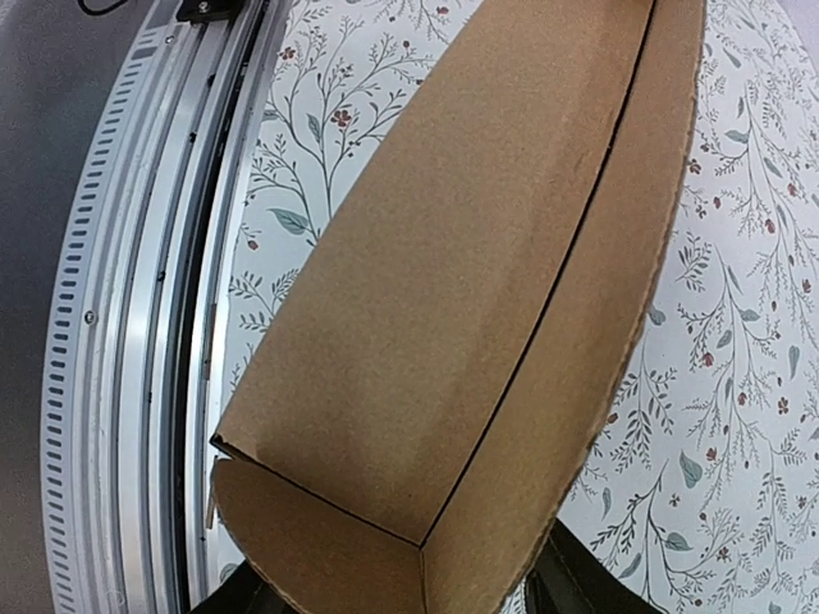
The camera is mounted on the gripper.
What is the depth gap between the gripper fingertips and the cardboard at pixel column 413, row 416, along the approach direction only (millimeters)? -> 27 mm
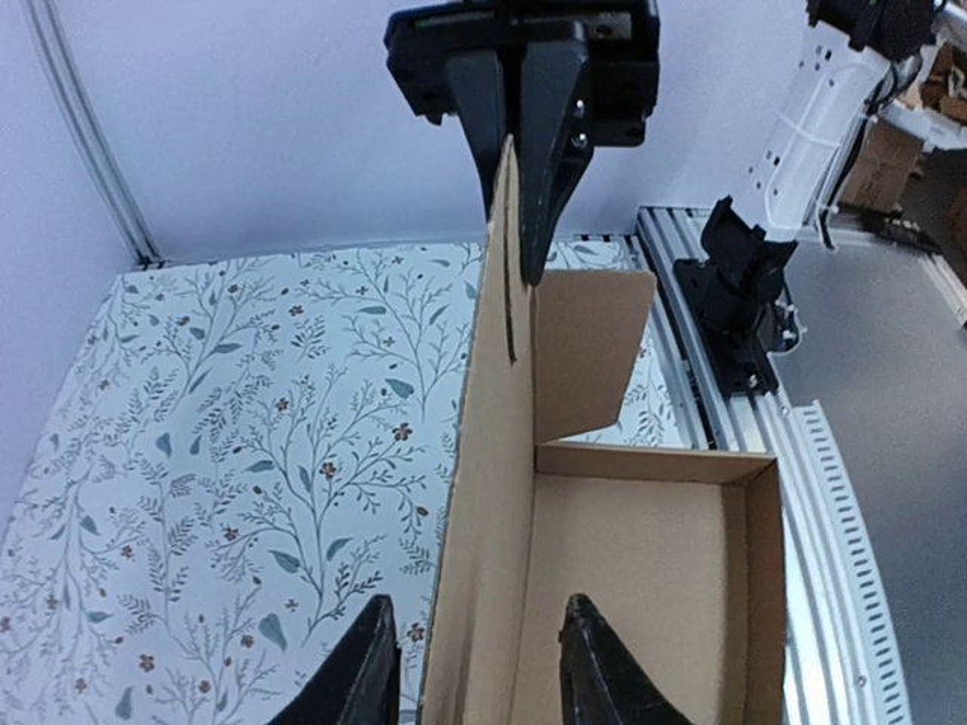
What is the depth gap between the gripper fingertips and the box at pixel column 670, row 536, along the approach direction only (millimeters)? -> 207 mm
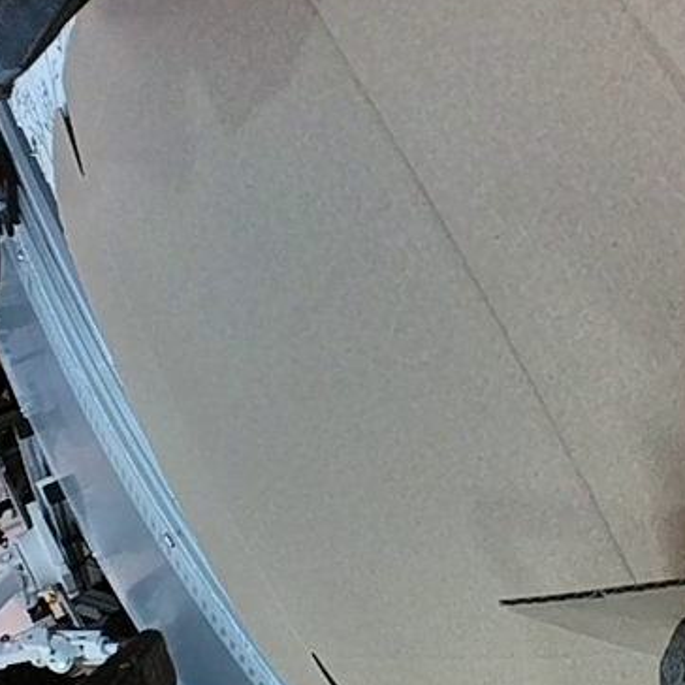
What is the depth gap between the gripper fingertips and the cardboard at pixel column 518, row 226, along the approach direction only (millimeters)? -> 56 mm
